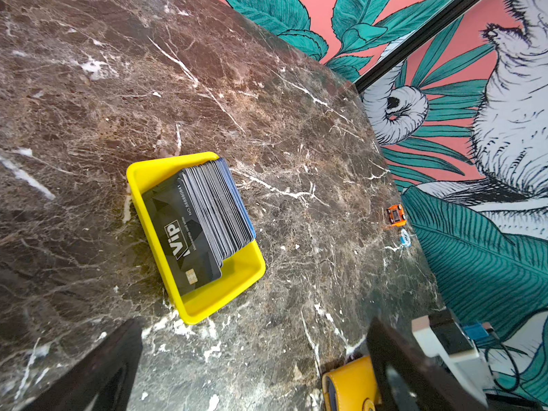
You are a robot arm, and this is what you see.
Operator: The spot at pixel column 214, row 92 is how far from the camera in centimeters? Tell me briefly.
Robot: 33.1 cm, roughly.
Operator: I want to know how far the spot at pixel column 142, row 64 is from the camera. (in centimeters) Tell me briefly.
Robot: Its depth is about 26.4 cm.
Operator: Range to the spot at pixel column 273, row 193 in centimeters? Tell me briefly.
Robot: Somewhere near 34.3 cm.
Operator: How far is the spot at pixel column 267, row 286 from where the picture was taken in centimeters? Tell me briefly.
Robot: It's roughly 28.1 cm from the lens.
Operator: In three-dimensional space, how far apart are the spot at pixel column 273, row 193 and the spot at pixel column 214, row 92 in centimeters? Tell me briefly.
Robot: Close to 16.5 cm.
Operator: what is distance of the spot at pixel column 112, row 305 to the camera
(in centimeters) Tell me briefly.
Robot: Depth: 17.5 cm.
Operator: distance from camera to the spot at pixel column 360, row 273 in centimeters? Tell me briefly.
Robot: 42.3 cm or so.
